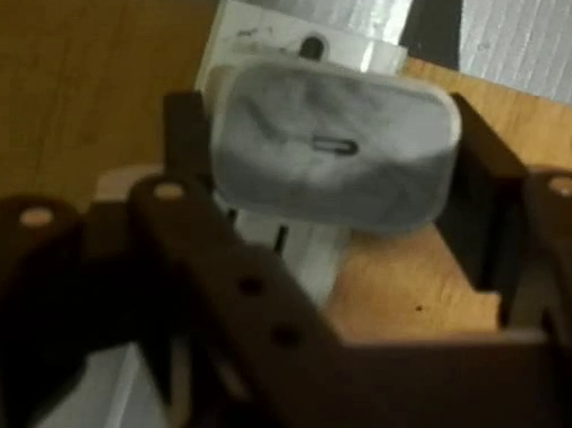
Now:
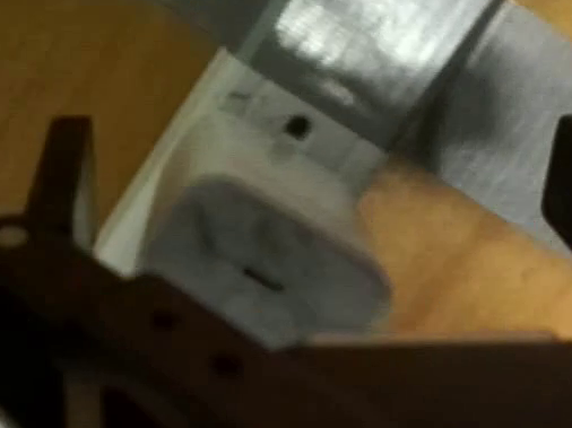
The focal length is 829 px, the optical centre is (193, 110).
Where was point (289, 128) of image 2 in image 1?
[304, 51]
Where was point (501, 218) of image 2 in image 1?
[533, 95]
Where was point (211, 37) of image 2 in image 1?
out of view
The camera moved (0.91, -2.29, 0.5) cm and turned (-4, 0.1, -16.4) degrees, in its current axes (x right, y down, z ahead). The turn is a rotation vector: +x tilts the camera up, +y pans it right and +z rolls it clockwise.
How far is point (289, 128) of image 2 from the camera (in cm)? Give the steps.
Match in image 1: (304, 51)
Lens distortion: small
Corrected for the turn = (304, 51) rotated by (4, -0.1, 16.4) degrees = (324, 27)
Shift in y = 27 - 128 = -101 px
Pixels from centre = 27 - 110 = -83 px
Depth = (focal length * move down - pixels from centre * move ahead) / shift = (829 * (-2.29) - (-83) * 0.5) / (-101) = (-1898.41 - (-41.5)) / (-101) = -1856.91 / (-101) = 18.4 cm
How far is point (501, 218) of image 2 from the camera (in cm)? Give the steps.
Match in image 1: (533, 95)
Lens distortion: small
Corrected for the turn = (533, 95) rotated by (4, -0.1, 16.4) degrees = (530, 134)
Shift in y = 134 - 218 = -84 px
Pixels from centre = 134 - 110 = 24 px
Depth = (focal length * move down - pixels from centre * move ahead) / shift = (829 * (-2.29) - 24 * 0.5) / (-84) = (-1898.41 - 12) / (-84) = -1910.41 / (-84) = 22.7 cm
